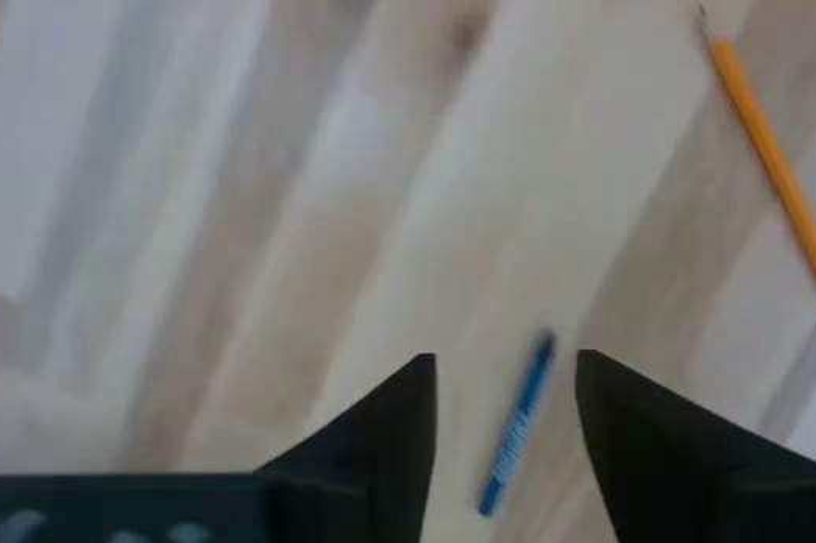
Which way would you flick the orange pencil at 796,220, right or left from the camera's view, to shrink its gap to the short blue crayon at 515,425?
left
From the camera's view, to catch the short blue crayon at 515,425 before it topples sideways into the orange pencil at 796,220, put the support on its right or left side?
right
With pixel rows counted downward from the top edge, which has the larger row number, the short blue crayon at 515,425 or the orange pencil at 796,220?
the short blue crayon
